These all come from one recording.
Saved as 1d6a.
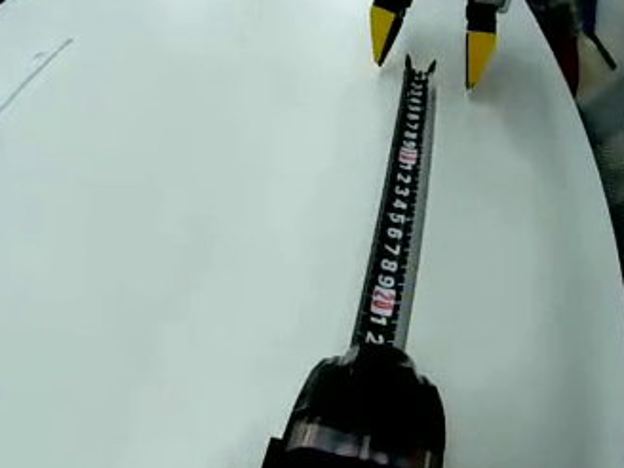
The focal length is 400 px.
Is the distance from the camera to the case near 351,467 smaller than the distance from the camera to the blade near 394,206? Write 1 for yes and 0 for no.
1
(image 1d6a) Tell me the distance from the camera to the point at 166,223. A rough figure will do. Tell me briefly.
The camera is 23 centimeters from the point at 166,223.
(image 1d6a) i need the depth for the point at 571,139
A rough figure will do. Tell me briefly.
That's 27 centimeters.
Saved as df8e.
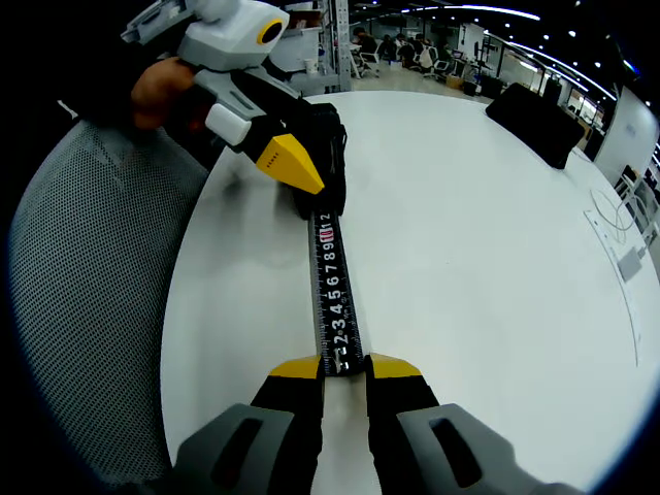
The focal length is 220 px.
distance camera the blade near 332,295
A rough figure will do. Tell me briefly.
14 centimeters from the camera.
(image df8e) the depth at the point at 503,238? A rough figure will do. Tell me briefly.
Around 17 centimeters.
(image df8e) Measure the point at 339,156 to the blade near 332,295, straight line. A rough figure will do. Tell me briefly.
Just about 10 centimeters.
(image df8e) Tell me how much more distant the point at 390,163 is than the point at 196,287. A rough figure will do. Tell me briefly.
Roughly 7 centimeters.
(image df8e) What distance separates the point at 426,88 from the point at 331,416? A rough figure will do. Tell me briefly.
Just about 414 centimeters.
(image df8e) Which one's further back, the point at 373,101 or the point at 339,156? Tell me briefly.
The point at 373,101 is the more distant one.
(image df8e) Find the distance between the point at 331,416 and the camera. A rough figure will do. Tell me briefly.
Its depth is about 11 centimeters.
